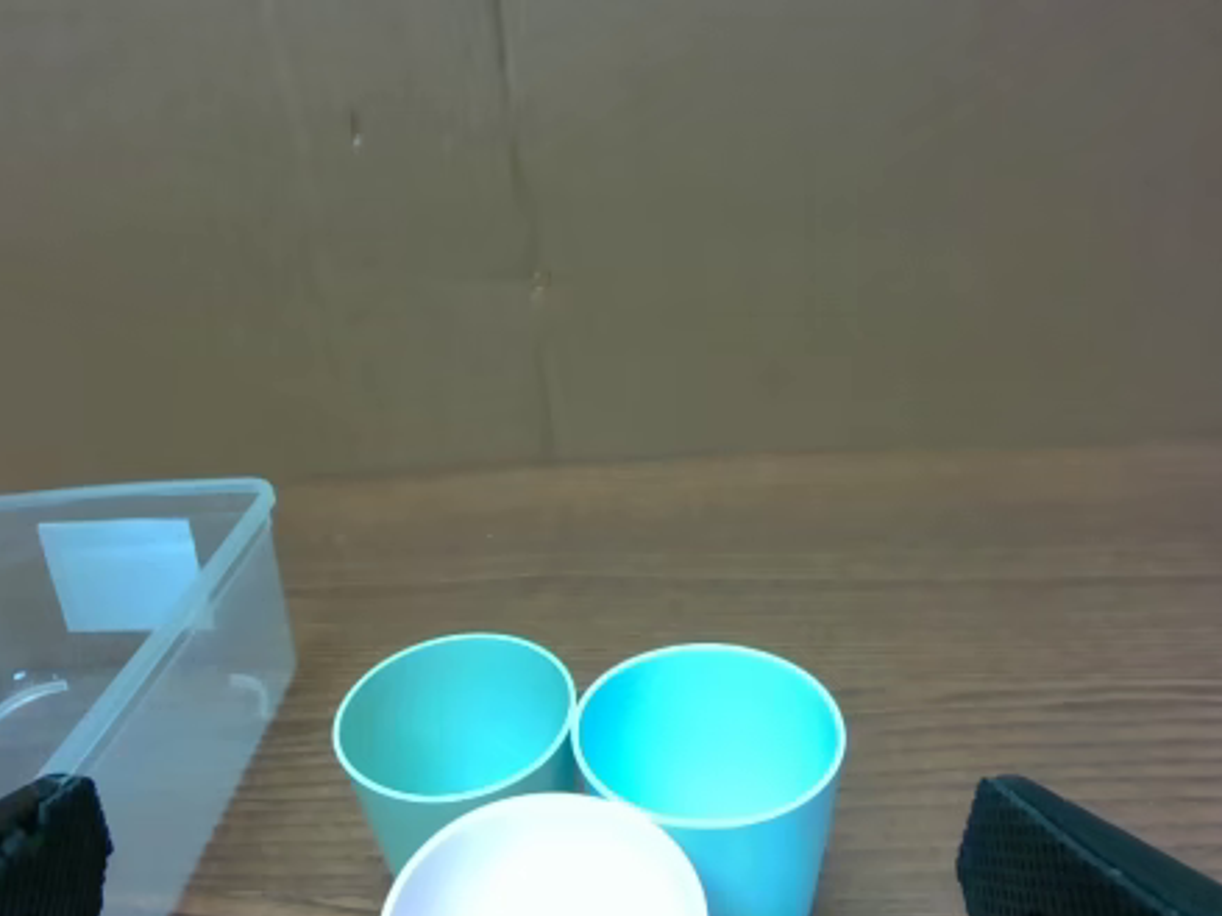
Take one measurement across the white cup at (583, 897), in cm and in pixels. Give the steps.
Physical span: about 7.4 cm
Edges: (388, 897), (702, 897)
Span in the image = 702 - 388 = 314 px
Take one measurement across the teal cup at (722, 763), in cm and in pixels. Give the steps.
Physical span: about 8.6 cm
Edges: (657, 652), (808, 912)
Span in the image = sqrt((808 - 657)^2 + (912 - 652)^2) = 301 px
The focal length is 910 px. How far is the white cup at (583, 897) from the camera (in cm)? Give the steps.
Distance from the camera = focal length * physical span / span in the image = 910 * 7.4 / 314 = 21.4 cm
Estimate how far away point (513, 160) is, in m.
0.55
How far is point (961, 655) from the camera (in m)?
0.40
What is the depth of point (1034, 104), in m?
0.49
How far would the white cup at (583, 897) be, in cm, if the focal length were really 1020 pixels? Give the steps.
Distance from the camera = focal length * physical span / span in the image = 1020 * 7.4 / 314 = 24.0 cm
